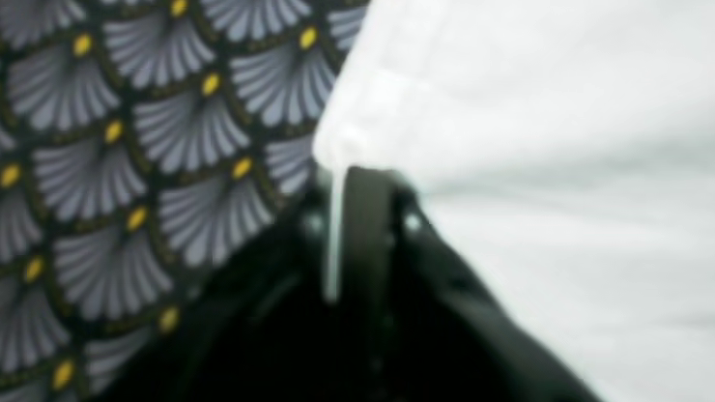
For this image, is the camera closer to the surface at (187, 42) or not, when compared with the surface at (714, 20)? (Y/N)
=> N
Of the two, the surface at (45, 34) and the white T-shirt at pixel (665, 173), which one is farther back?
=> surface at (45, 34)
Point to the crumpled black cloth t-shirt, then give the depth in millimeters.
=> Not in the image
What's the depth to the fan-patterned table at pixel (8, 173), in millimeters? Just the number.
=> 137
